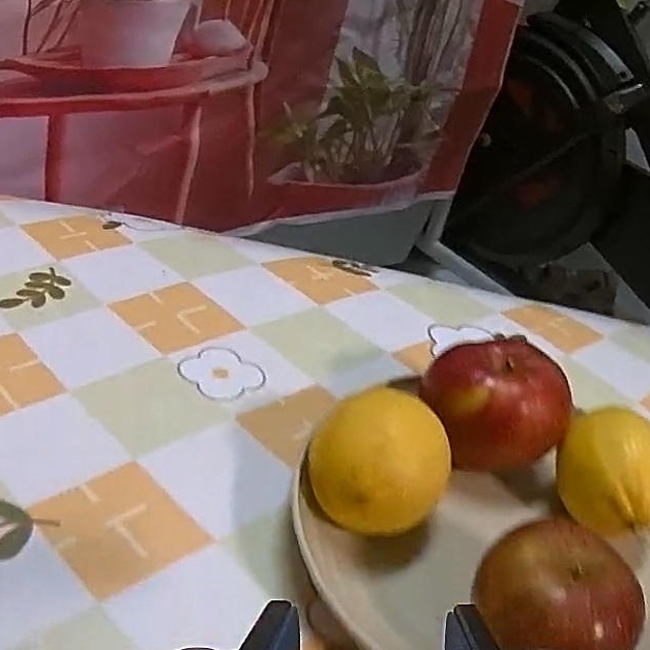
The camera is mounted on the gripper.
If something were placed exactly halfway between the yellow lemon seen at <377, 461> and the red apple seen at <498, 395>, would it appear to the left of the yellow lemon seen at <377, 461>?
no
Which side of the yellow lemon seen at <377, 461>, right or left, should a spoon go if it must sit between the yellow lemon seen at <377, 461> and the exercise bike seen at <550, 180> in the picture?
right
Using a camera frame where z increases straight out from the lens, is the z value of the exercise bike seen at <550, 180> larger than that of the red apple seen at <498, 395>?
yes
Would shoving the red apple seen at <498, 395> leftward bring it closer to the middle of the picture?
yes
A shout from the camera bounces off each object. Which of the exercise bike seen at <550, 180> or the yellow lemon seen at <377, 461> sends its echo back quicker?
the yellow lemon
